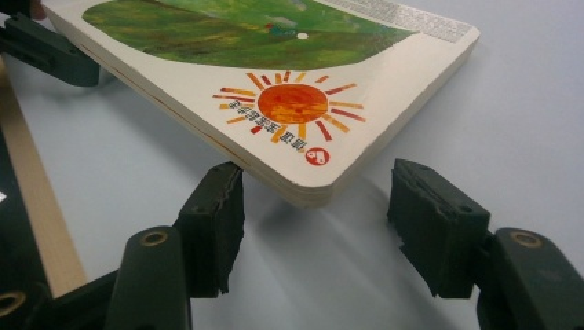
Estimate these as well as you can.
From the viewpoint of this photo, the book at <289, 103> is 9.5 cm away.
In camera coordinates, the point at <225, 301> has a depth of 10.1 cm.
Taking depth into account, the point at <215, 52> and the book at <289, 103> are 4.5 cm apart.
Of the point at <492, 21> and the point at <400, 81>, the one nearer the lens is the point at <400, 81>.
The camera is separated from the point at <156, 18> by 14.3 cm.
